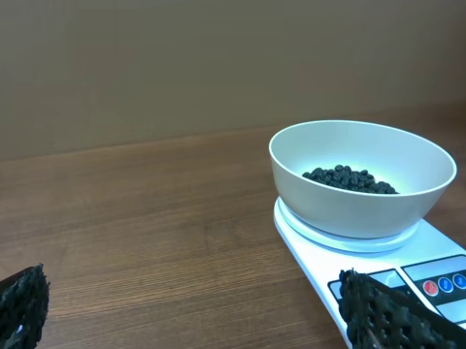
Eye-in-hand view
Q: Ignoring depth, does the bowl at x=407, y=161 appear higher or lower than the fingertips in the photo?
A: higher
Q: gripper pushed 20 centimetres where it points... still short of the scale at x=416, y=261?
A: no
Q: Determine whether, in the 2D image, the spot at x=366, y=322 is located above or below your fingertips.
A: below
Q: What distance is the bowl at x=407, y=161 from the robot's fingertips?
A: around 33.5 centimetres
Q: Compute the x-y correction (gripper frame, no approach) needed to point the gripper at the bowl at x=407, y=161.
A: right by 22.2 centimetres, then down by 6.4 centimetres
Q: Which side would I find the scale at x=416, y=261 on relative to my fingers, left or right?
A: right
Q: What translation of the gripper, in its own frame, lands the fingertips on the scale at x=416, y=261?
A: right by 19.7 centimetres, then down by 12.6 centimetres, then forward by 15.3 centimetres
